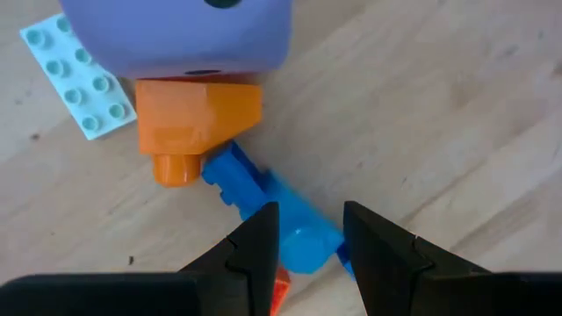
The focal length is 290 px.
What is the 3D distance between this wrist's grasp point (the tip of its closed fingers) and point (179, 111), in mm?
82

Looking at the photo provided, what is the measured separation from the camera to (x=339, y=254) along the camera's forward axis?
190mm

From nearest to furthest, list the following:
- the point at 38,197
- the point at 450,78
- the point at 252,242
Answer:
the point at 252,242
the point at 38,197
the point at 450,78

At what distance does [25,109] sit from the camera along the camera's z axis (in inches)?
6.42

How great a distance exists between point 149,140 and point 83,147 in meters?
0.060

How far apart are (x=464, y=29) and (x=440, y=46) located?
0.020 metres

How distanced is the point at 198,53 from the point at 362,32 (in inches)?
4.82

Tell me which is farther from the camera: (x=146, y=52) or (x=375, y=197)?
(x=375, y=197)

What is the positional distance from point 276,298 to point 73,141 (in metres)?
0.160

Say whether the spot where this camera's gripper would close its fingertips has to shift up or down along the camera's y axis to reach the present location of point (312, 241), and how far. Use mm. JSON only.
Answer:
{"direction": "down", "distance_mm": 23}

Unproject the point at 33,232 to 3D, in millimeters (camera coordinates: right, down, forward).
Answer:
(-158, 45, 178)

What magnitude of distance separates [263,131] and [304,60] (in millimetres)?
52

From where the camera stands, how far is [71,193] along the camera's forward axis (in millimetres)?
176

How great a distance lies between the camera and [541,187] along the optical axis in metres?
0.225

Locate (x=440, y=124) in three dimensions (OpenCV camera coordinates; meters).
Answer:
(0.112, -0.026, 0.202)

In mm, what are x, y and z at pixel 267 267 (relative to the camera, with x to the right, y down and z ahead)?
(-4, 29, 77)

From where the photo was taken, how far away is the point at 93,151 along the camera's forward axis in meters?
0.173

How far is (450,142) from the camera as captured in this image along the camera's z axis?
20.6 centimetres

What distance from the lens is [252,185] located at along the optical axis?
146mm

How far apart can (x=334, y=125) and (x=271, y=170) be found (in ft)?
0.169

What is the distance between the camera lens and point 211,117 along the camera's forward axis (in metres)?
0.145

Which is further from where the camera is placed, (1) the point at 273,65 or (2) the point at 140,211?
(2) the point at 140,211

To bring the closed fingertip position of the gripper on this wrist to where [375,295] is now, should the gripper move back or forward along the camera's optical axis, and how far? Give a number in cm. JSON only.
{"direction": "back", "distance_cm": 3.1}

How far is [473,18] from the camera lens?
189 millimetres

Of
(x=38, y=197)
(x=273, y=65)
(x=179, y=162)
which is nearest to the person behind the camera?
(x=273, y=65)

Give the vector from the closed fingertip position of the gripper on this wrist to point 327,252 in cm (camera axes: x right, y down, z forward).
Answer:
(1.4, 3.0, 4.3)

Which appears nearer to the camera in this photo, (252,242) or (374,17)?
(252,242)
